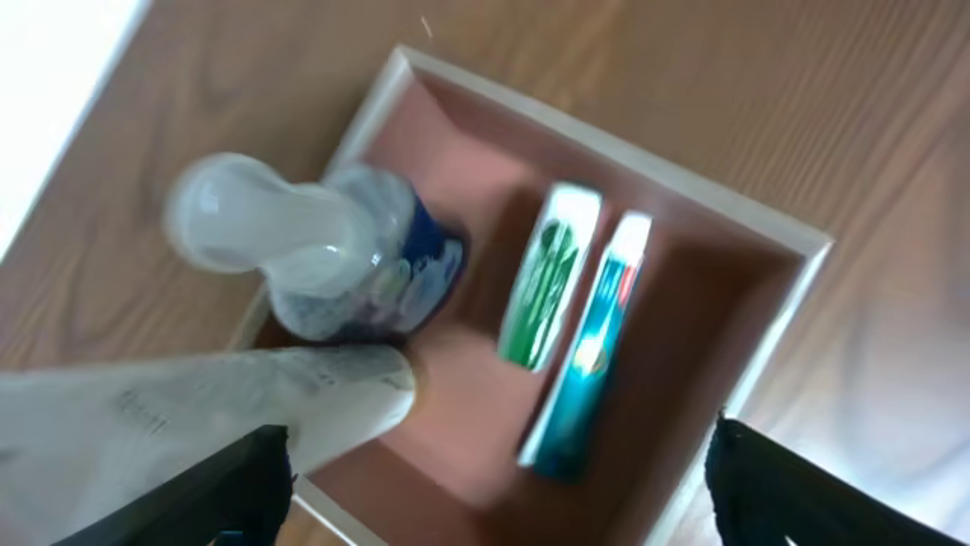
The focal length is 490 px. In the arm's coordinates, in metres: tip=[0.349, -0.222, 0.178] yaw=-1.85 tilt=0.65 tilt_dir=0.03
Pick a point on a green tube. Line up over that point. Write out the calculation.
Green tube: at (549, 273)
Where the gripper would land: (559, 388)
Error right in the image: about 0.000 m
Error up in the image: about 0.054 m
Image right, in the arm's axes = (cos(yaw), sin(yaw)) = (cos(-1.85), sin(-1.85)) = (-0.276, -0.961)
Image up, in the arm's axes = (-sin(yaw), cos(yaw)) = (0.961, -0.276)
Move = error right * image right + error up * image up = 0.000 * (-0.276, -0.961) + 0.054 * (0.961, -0.276) = (0.052, -0.015) m
Target = tip + move = (0.349, -0.222) + (0.052, -0.015) = (0.401, -0.237) m
Length of the move = sqrt(0.052^2 + (-0.015)^2) = 0.054 m
Already lined up (within 0.02 m)? 0.054 >= 0.02, so no
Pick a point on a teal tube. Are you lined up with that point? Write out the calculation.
Teal tube: at (588, 372)
Where the gripper would land: (559, 388)
Error right in the image: about 0.015 m
Error up in the image: about 0.009 m
Image right, in the arm's axes = (cos(yaw), sin(yaw)) = (cos(-1.85), sin(-1.85)) = (-0.276, -0.961)
Image up, in the arm's axes = (-sin(yaw), cos(yaw)) = (0.961, -0.276)
Move = error right * image right + error up * image up = 0.015 * (-0.276, -0.961) + 0.009 * (0.961, -0.276) = (0.005, -0.017) m
Target = tip + move = (0.349, -0.222) + (0.005, -0.017) = (0.354, -0.239) m
Length of the move = sqrt(0.005^2 + (-0.017)^2) = 0.018 m
Lined up (within 0.02 m)? 0.018 < 0.02, so yes
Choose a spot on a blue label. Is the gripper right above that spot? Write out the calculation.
Blue label: at (426, 238)
Where the gripper would land: (559, 388)
Error right in the image: about -0.054 m
Error up in the image: about 0.069 m
Image right, in the arm's axes = (cos(yaw), sin(yaw)) = (cos(-1.85), sin(-1.85)) = (-0.276, -0.961)
Image up, in the arm's axes = (-sin(yaw), cos(yaw)) = (0.961, -0.276)
Move = error right * image right + error up * image up = -0.054 * (-0.276, -0.961) + 0.069 * (0.961, -0.276) = (0.081, 0.033) m
Target = tip + move = (0.349, -0.222) + (0.081, 0.033) = (0.430, -0.189) m
Length of the move = sqrt(0.081^2 + 0.033^2) = 0.087 m
Lined up (within 0.02 m)? 0.087 >= 0.02, so no
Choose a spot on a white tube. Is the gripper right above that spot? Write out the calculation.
White tube: at (228, 408)
Where the gripper would land: (559, 388)
Error right in the image: about -0.093 m
Error up in the image: about -0.001 m
Image right, in the arm's axes = (cos(yaw), sin(yaw)) = (cos(-1.85), sin(-1.85)) = (-0.276, -0.961)
Image up, in the arm's axes = (-sin(yaw), cos(yaw)) = (0.961, -0.276)
Move = error right * image right + error up * image up = -0.093 * (-0.276, -0.961) + (-0.001) * (0.961, -0.276) = (0.025, 0.090) m
Target = tip + move = (0.349, -0.222) + (0.025, 0.090) = (0.374, -0.132) m
Length of the move = sqrt(0.025^2 + 0.090^2) = 0.093 m
Lined up (within 0.02 m)? 0.093 >= 0.02, so no
